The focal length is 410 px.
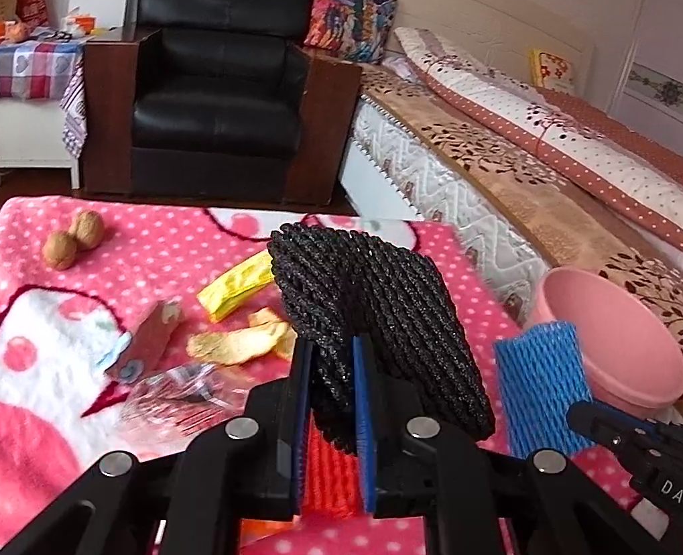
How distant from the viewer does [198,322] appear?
0.310m

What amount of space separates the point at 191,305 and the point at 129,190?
1145 mm

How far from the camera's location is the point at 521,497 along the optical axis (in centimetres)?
6.5

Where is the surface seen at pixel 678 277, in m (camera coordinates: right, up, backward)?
(0.627, -0.016, -0.579)

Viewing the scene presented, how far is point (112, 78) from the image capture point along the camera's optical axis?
1.000 metres

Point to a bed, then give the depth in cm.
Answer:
[564,164], 85.8 cm

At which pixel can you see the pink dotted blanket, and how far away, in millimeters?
(167,257), 359 millimeters

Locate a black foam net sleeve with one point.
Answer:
[384, 318]

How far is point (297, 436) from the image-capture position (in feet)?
0.256

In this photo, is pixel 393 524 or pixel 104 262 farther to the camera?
pixel 104 262

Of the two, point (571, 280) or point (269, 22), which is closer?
point (571, 280)

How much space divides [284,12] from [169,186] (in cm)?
88.8

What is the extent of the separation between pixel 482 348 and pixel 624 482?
188 millimetres

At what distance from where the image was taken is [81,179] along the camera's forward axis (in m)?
1.235

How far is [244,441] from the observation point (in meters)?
0.074

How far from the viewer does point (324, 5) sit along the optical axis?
4.679ft

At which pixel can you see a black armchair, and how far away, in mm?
[216,94], 1241 mm

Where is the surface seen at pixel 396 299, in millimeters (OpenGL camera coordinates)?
(19, -8, -146)

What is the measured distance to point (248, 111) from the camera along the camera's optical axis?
1235 millimetres

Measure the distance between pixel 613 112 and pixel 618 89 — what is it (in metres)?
0.190

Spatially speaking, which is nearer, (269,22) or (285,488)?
(285,488)
